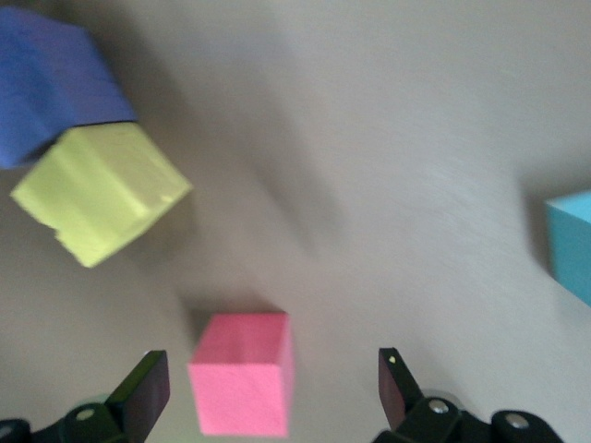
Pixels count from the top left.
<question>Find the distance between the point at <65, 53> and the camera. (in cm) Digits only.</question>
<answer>19.9</answer>
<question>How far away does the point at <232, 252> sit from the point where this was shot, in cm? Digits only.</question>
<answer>26.4</answer>
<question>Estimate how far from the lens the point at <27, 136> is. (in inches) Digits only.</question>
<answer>7.6</answer>
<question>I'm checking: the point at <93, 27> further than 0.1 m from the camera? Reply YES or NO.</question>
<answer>YES</answer>
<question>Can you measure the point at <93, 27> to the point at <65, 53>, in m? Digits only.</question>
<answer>0.041</answer>
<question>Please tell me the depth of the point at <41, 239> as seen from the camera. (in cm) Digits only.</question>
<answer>27.6</answer>
